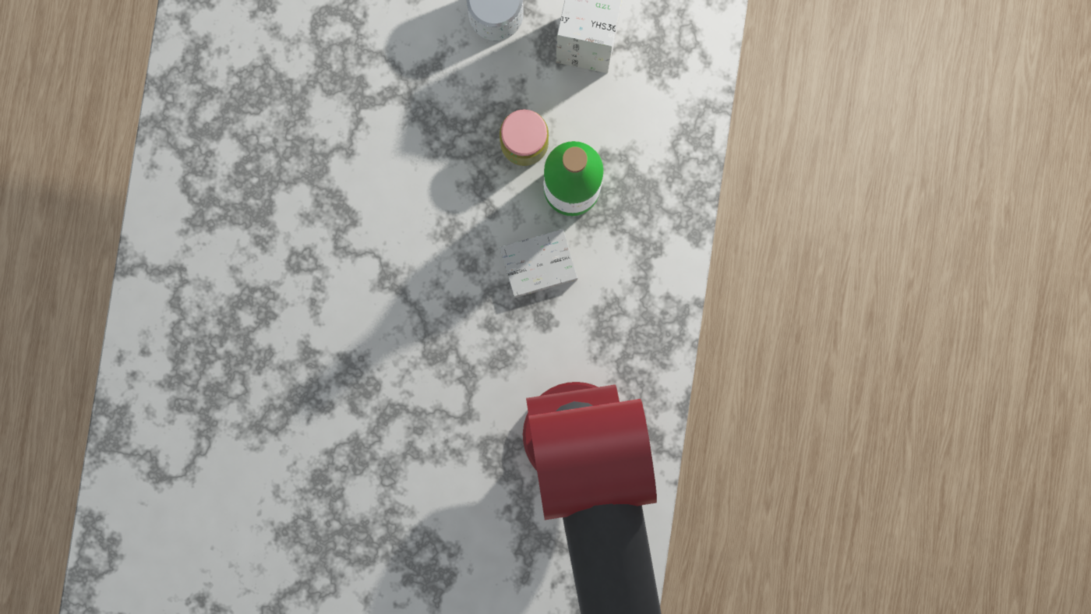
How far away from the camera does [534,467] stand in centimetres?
333.7

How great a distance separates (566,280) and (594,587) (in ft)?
2.761

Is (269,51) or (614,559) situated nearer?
(614,559)

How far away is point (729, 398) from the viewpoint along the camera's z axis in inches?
167.12

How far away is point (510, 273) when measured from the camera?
11.026ft

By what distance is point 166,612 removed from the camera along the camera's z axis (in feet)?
11.005

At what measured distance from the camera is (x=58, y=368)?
4.246 meters

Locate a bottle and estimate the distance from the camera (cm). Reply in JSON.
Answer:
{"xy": [573, 178], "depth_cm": 315.8}

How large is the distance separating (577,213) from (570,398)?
0.298 m

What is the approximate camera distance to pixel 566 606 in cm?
335.6

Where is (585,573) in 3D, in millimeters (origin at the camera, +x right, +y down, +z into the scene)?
(41, 274, 2585)

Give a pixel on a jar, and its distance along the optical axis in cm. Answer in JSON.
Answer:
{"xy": [524, 137], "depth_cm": 330.0}

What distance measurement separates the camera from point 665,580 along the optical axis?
13.854 feet

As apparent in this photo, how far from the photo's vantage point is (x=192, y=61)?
3.408 metres

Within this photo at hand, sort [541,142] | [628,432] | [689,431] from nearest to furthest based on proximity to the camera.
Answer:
[628,432]
[541,142]
[689,431]

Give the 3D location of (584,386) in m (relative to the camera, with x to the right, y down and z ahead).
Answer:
(0.052, 0.106, 3.342)

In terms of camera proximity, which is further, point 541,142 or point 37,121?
point 37,121

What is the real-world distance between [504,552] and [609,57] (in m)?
0.672

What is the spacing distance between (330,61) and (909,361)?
130.6cm
